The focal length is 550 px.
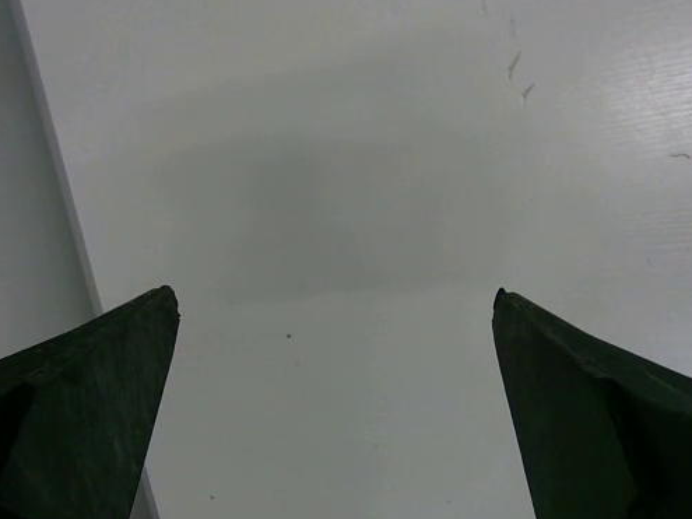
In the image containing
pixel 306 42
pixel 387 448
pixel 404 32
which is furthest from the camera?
pixel 387 448

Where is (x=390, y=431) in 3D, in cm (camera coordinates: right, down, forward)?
(3.3, 12.6, 40.7)

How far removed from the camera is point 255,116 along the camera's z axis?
372 millimetres

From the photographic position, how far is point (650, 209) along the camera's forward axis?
30.9 cm

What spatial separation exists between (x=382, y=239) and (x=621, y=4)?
0.195m

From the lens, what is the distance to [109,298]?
45.8 cm

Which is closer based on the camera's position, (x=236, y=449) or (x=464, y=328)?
(x=464, y=328)

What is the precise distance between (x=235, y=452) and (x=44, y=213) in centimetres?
27.7

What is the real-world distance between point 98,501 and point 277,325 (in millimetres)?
306

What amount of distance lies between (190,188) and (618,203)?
0.289 m

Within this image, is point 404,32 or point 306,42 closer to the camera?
point 404,32

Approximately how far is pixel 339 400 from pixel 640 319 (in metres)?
0.214

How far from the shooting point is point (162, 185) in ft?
1.350

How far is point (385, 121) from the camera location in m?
0.345

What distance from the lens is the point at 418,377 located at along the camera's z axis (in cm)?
38.8

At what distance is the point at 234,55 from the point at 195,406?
11.03 inches

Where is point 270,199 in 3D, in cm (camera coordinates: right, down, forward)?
(-5.3, -4.3, 38.6)

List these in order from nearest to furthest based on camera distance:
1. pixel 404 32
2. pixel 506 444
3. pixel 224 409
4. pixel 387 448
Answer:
pixel 404 32
pixel 506 444
pixel 387 448
pixel 224 409

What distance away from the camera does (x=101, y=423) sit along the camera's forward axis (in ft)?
0.352

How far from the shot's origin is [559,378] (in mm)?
101

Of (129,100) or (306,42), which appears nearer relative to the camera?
(306,42)

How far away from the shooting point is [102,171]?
1.397 ft

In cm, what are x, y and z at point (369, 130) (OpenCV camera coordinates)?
(1.5, -8.3, 35.0)
